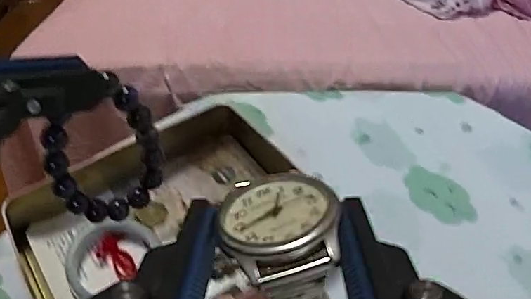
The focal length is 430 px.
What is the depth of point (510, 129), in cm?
36.8
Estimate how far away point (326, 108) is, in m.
0.41
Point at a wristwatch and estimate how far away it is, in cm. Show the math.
Position in the image: (277, 224)
Endpoints: (225, 251), (337, 228)
Size in the image = sqrt((337 - 225)^2 + (251 - 228)^2) = 114 px
Physical size ≈ 3.0 cm
Distance from the camera = focal length * physical size / size in the image = 430 * 3.0 / 114 = 11.3 cm
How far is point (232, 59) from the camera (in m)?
0.77
